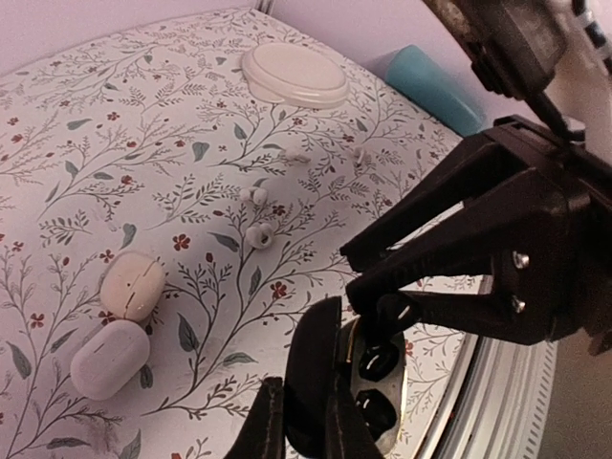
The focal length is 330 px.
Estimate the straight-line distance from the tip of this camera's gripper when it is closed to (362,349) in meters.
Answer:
0.024

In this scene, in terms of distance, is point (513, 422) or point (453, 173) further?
point (513, 422)

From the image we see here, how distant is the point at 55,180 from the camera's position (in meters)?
0.263

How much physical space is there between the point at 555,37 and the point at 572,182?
0.141 feet

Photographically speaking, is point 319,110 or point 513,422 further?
point 319,110

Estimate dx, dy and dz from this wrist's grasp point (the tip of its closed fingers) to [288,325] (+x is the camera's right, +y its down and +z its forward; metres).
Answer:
(-0.013, 0.031, 0.169)

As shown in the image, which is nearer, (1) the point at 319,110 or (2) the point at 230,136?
(2) the point at 230,136

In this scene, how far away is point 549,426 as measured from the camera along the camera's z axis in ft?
0.872

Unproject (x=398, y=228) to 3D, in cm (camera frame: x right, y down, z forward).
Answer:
(3.9, 0.1, 12.9)

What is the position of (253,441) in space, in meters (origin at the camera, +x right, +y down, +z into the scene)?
(-0.011, 0.048, 0.062)

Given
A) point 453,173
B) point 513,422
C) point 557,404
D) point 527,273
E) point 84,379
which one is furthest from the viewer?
point 557,404

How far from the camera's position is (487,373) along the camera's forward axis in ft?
0.952

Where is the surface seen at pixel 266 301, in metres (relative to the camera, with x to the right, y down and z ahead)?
(-0.031, 0.064, 0.269)

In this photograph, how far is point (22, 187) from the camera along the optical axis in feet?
0.800

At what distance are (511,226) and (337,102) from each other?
0.442 m

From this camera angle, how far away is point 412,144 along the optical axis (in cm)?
49.7

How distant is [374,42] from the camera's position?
62.6cm

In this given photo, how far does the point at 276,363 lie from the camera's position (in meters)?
0.240

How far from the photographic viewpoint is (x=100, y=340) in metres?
0.185

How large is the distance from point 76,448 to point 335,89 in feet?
1.726

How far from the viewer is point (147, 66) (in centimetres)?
41.2

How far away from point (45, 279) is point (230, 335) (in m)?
0.166

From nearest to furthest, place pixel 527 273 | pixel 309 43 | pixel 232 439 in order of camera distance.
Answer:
pixel 527 273, pixel 232 439, pixel 309 43

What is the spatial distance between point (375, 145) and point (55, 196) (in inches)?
16.14

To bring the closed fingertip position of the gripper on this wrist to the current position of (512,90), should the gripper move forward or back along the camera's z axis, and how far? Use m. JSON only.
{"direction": "back", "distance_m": 0.018}

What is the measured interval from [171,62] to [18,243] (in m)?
0.350

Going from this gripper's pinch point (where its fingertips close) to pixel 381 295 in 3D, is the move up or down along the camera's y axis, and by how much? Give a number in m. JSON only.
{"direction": "up", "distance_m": 0.027}
